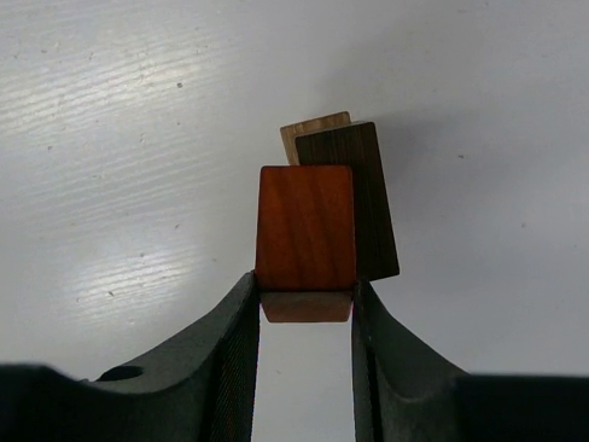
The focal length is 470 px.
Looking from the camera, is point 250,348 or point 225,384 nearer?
point 225,384

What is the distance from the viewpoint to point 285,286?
0.14 metres

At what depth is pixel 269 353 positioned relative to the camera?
0.33m

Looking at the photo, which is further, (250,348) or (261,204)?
(261,204)

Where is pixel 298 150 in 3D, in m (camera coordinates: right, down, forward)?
(0.002, -0.025, 0.170)

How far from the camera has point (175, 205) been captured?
307 millimetres

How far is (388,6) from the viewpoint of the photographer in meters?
0.28

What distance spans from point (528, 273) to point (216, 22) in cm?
26.7

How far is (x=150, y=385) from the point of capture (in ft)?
0.21

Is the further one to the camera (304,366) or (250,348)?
(304,366)

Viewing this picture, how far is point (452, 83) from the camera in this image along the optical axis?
296 mm

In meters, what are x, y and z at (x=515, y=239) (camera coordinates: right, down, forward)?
(0.155, 0.013, 0.321)

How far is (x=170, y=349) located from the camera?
0.09 meters

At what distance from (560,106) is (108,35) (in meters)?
0.29

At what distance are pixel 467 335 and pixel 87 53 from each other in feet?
1.02

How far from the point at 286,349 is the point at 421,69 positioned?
0.21 m

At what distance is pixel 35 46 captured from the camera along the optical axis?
28.3cm

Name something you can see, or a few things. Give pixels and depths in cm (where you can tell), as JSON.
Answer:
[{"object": "orange-brown block", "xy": [304, 228], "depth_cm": 14.3}, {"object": "dark brown block", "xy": [362, 198], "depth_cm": 17.4}, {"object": "pale block", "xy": [312, 127]}]
